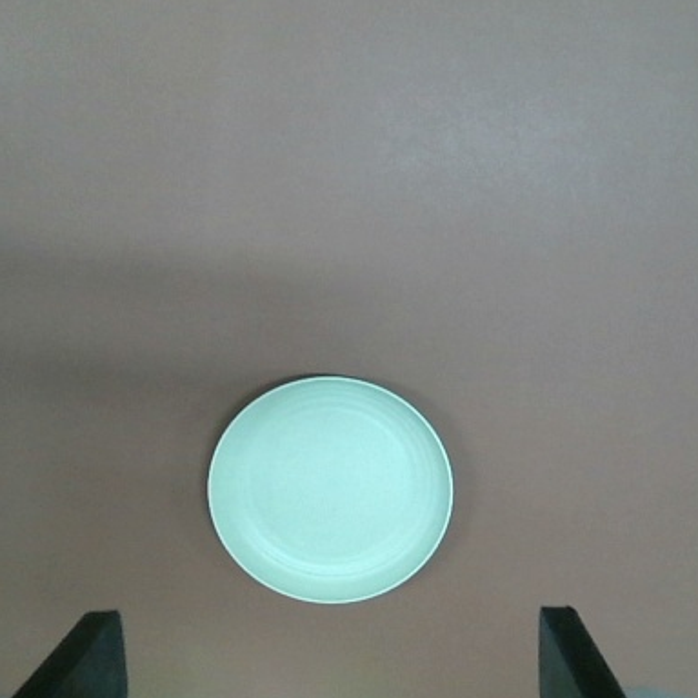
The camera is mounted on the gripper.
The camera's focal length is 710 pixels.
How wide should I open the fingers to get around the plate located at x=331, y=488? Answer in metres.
The plate located at x=331, y=488: about 0.222 m.
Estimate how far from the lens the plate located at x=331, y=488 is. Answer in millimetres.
The depth is 660 mm.
